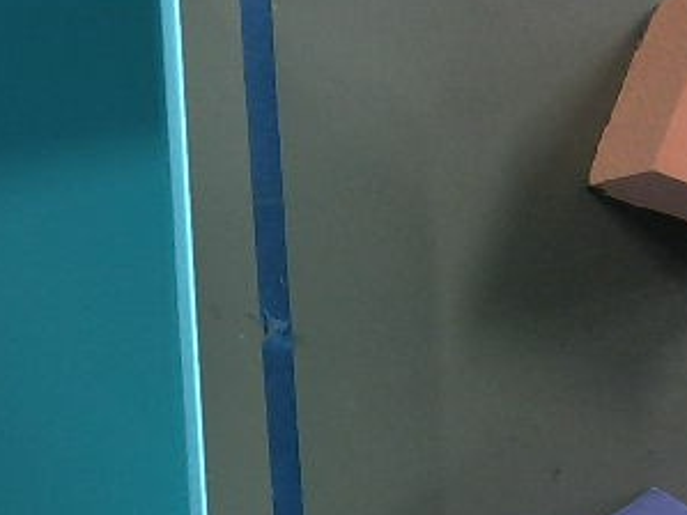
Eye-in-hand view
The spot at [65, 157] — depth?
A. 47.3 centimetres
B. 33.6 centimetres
B.

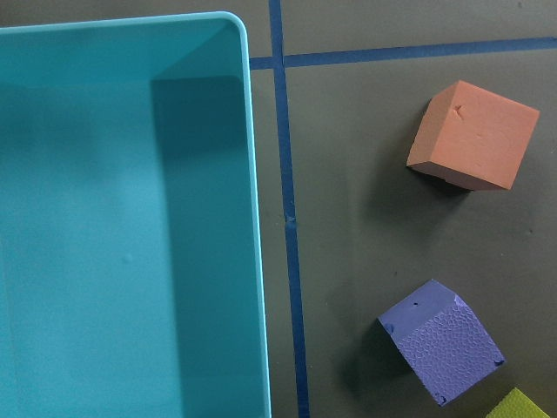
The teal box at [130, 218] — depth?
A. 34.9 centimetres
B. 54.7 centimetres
A.

